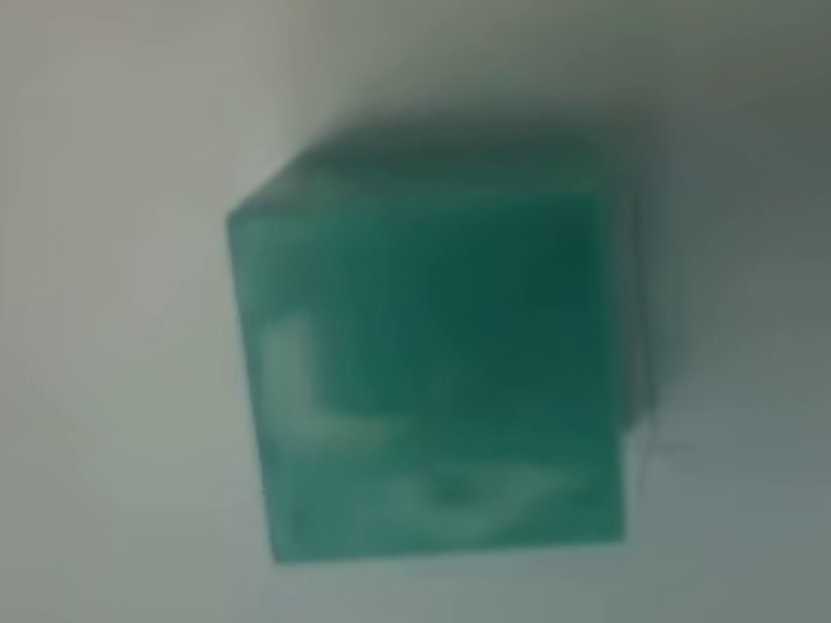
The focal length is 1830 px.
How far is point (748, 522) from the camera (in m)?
0.239
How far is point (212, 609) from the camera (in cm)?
24.5
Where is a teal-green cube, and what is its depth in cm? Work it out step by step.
Location: (426, 281)
Opposite edges: (249, 357), (622, 333)
Apparent span = sqrt((622 - 249)**2 + (357 - 333)**2) = 374 px
Real span ~ 4.0 cm
Distance = focal length * real span / apparent span = 1830 * 4.0 / 374 = 19.6 cm
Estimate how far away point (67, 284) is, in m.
0.233
